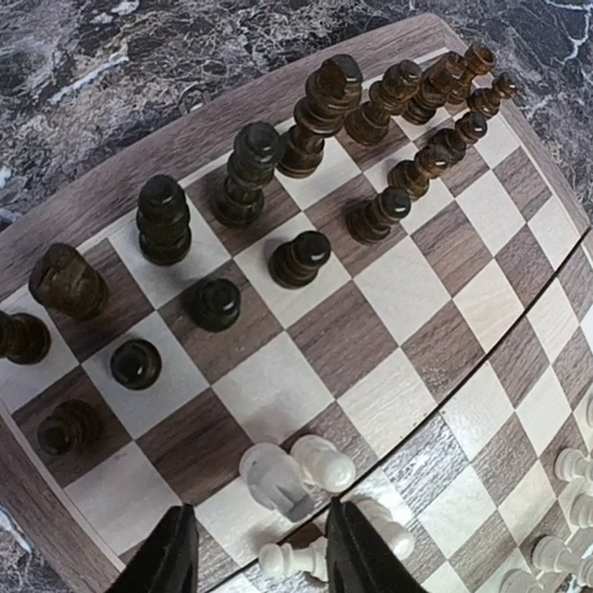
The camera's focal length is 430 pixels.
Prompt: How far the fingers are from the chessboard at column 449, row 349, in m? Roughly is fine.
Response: Around 0.10 m to the chessboard at column 449, row 349.

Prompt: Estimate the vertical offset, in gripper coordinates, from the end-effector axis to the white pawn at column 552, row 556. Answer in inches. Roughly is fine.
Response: It's 3 in down in the gripper's frame.

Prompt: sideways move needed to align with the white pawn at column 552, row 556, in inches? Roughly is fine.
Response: Best guess: 5 in right.

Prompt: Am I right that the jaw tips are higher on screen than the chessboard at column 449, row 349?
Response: No.

